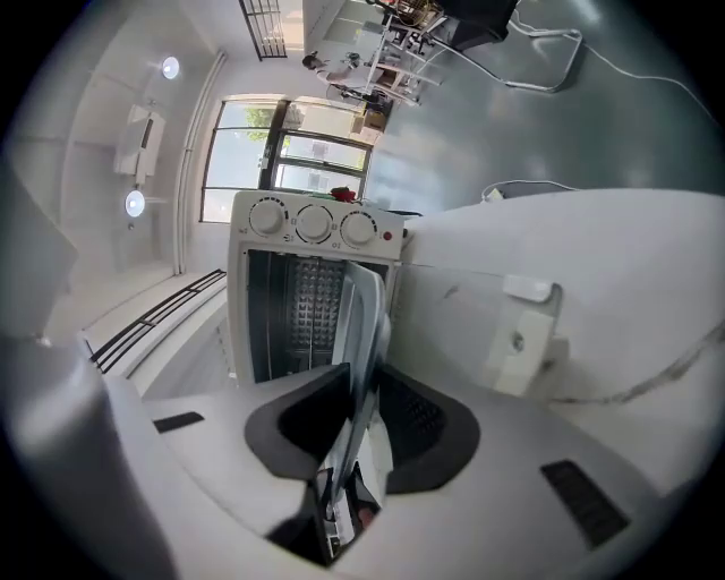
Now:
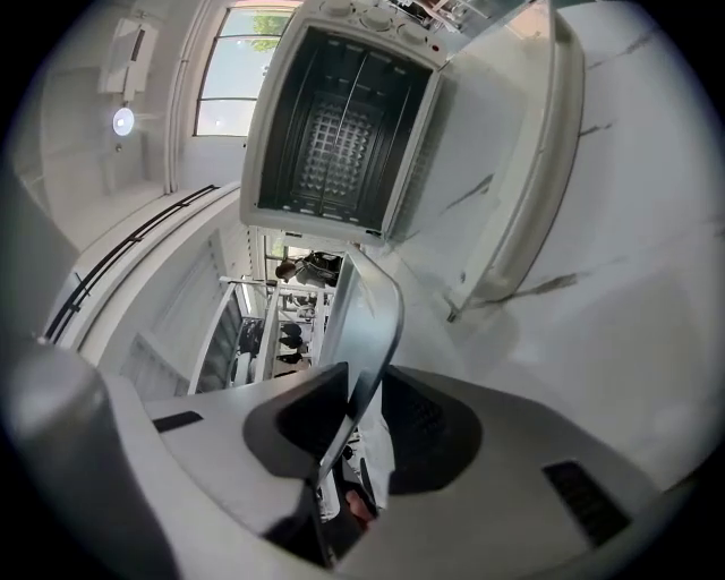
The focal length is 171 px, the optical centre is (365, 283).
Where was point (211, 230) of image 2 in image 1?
[219, 319]
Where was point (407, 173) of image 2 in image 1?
hidden
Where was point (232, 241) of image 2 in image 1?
hidden
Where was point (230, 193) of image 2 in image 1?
hidden
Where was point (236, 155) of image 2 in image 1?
hidden
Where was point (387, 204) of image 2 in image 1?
hidden
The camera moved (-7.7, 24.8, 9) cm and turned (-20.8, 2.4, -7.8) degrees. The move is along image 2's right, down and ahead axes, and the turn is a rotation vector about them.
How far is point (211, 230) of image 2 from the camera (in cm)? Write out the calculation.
In image 1: (219, 319)
Lens distortion: too large to triangulate
Depth ≈ 191.1 cm
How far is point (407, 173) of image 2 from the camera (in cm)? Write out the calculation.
In image 1: hidden, so can't triangulate
Depth ≈ 24.8 cm
